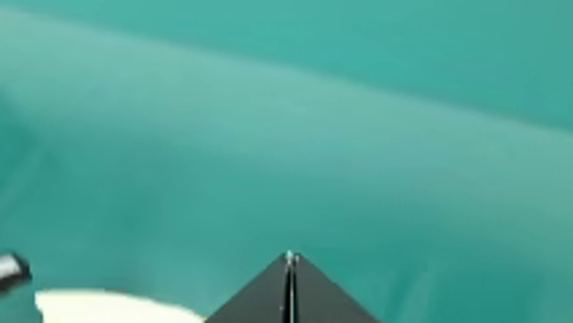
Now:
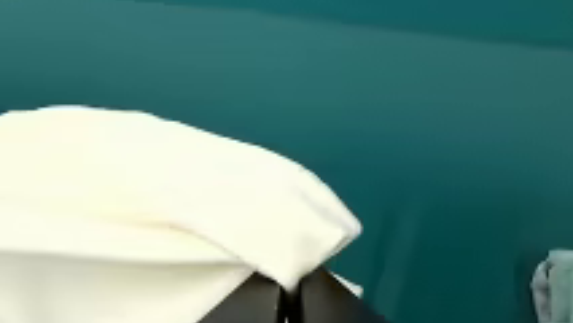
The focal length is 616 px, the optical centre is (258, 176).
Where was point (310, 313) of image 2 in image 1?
on the gripper
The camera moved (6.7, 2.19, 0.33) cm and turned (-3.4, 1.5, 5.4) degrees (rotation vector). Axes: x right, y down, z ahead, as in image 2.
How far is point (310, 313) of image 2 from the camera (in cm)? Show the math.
Same point in image 1: it moves with the camera, so can't triangulate
Estimated depth: about 12.9 cm
